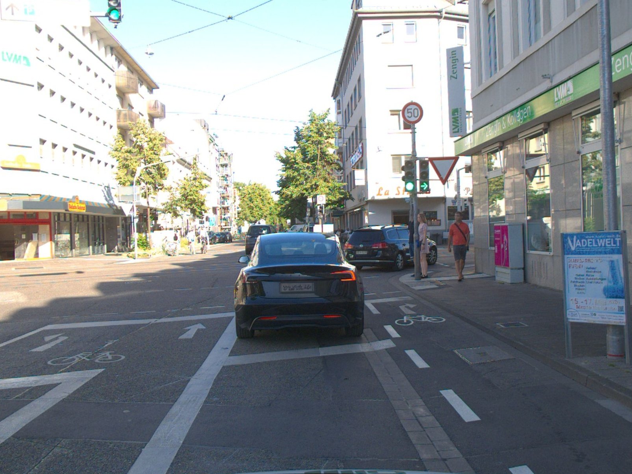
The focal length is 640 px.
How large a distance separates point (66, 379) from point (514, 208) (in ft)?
37.6

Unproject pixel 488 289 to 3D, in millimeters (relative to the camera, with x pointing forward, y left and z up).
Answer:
(13652, -3696, -1068)

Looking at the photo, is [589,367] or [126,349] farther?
[126,349]

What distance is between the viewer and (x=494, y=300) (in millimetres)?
11721

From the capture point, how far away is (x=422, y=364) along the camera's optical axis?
23.6ft

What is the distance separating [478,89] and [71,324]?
12.4m

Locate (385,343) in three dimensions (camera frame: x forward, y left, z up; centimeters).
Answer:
(858, -94, -137)

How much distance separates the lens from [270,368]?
284 inches

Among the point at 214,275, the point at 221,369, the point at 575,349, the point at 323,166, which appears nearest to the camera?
the point at 575,349

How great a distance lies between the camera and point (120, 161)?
145 ft

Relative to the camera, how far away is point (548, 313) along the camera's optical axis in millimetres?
9672

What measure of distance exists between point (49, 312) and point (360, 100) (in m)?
39.3

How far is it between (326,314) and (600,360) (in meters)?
3.28

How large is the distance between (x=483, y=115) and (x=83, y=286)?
12129mm

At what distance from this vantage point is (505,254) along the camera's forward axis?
590 inches

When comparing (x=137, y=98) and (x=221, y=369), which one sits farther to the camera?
(x=137, y=98)

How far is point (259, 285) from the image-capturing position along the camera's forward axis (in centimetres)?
832

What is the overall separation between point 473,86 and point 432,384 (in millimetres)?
13669

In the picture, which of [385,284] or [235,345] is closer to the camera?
[235,345]

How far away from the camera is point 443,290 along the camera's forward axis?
45.6 feet

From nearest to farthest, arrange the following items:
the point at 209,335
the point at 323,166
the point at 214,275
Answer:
the point at 209,335, the point at 214,275, the point at 323,166

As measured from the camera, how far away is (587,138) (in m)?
11.6

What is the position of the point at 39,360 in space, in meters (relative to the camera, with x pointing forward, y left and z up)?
(8.00, 3.45, -1.47)
